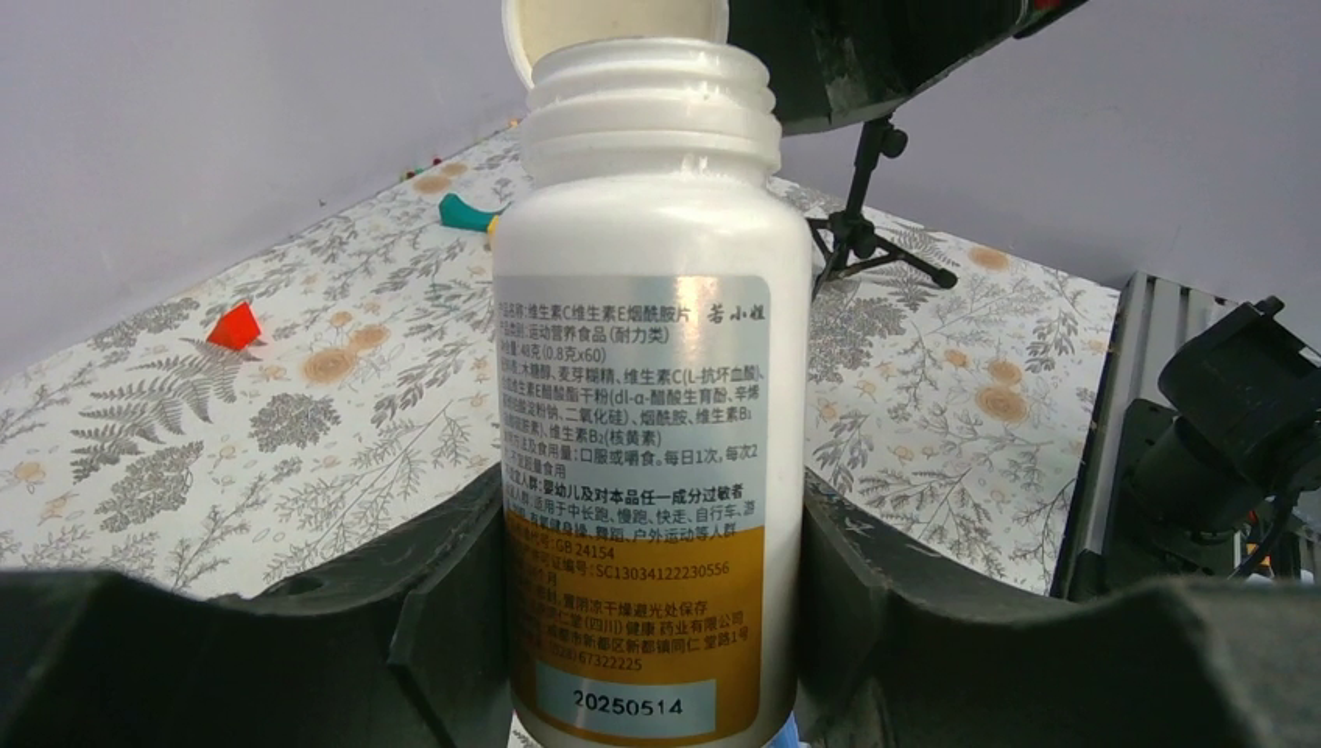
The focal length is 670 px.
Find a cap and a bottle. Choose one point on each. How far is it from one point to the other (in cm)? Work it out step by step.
Cap: at (547, 31), depth ≈ 11.6 cm
Bottle: at (653, 253), depth ≈ 8.3 cm
Gap in the image plane ≈ 4.9 cm
Depth gap = 11.6 − 8.3 = 3.3 cm
Total distance = √(gap in the image plane² + depth gap²) = √(4.9² + 3.3²) = 5.9 cm
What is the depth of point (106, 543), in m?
0.41
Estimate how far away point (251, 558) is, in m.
0.40
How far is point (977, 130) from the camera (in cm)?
67.5
